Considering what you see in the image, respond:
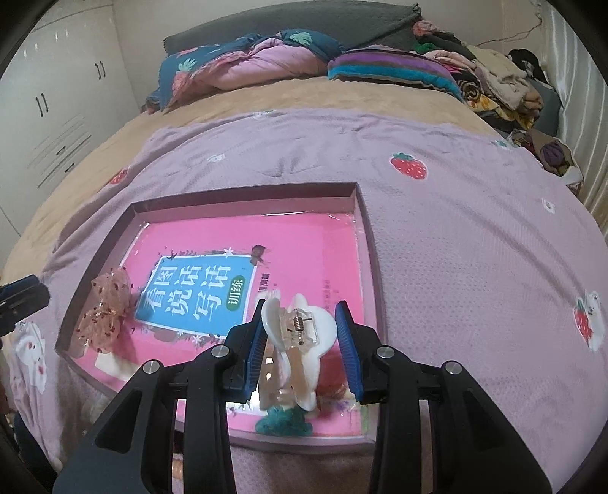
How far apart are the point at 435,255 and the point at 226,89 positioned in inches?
47.60

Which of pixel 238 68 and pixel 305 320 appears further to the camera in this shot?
pixel 238 68

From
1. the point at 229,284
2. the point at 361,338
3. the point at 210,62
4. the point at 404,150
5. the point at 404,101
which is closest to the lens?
the point at 361,338

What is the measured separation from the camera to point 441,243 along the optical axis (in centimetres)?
20.5

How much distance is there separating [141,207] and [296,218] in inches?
8.58

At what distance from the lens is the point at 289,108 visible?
1.799 ft

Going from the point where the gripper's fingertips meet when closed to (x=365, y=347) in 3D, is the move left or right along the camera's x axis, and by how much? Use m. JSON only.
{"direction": "right", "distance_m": 0.023}

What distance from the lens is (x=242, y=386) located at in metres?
0.063

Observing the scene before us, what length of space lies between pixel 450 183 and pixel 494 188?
8.5cm

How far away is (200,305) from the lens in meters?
0.188

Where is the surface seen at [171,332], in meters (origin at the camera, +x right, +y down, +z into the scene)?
(-0.115, 0.073, 0.173)

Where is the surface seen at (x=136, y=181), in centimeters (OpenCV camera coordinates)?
(-32.1, -13.2, 35.6)

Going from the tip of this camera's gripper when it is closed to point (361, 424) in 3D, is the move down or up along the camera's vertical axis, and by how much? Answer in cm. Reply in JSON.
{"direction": "down", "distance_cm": 7.8}

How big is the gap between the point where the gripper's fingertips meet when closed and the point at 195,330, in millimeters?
106

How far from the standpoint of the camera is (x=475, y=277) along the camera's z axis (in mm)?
174

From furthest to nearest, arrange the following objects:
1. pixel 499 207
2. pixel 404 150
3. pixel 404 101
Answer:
pixel 404 101 > pixel 404 150 > pixel 499 207

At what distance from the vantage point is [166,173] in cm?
35.4

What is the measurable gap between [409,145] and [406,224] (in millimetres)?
204

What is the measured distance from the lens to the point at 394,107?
52.1 cm

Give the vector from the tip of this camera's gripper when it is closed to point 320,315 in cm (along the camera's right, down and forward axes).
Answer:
(1.0, 0.1, 0.0)

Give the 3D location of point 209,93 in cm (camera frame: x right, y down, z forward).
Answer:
(-48.9, -82.7, 95.9)

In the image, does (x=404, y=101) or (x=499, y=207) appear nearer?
(x=499, y=207)

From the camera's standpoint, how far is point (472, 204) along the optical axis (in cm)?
23.3

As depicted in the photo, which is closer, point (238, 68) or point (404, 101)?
point (404, 101)

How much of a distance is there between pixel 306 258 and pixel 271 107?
55.0cm

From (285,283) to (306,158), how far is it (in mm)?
209

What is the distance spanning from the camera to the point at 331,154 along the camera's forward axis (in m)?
0.331
